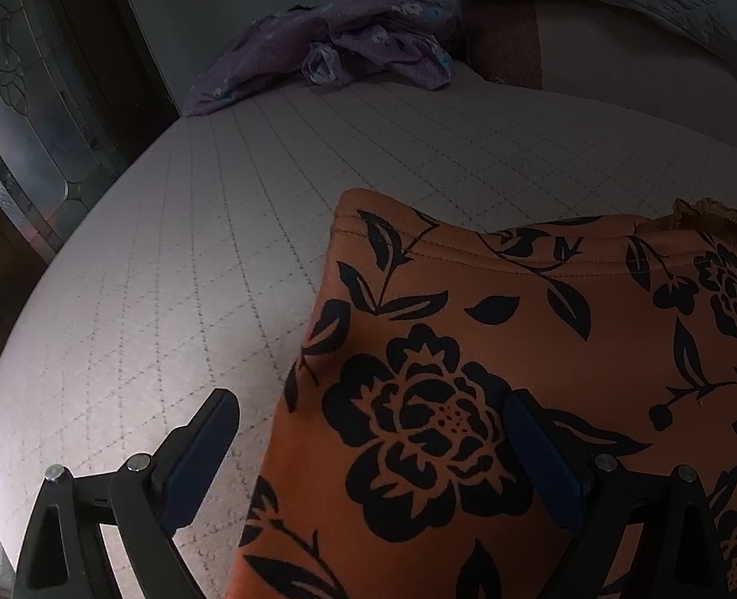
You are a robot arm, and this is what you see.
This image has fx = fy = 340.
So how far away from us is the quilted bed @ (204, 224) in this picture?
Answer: 245 mm
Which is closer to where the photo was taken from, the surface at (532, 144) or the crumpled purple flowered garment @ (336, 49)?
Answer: the surface at (532, 144)
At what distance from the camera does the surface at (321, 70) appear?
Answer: 338 mm
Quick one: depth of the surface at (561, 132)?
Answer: 255 mm
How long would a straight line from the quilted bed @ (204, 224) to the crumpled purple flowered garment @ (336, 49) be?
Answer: 271 mm
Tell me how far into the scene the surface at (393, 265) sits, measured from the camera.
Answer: 134 mm
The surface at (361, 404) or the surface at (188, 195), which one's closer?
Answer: the surface at (361, 404)
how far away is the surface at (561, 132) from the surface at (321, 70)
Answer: 286 mm
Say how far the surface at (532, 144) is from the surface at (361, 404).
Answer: 266 mm
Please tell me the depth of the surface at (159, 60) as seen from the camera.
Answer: 588 mm
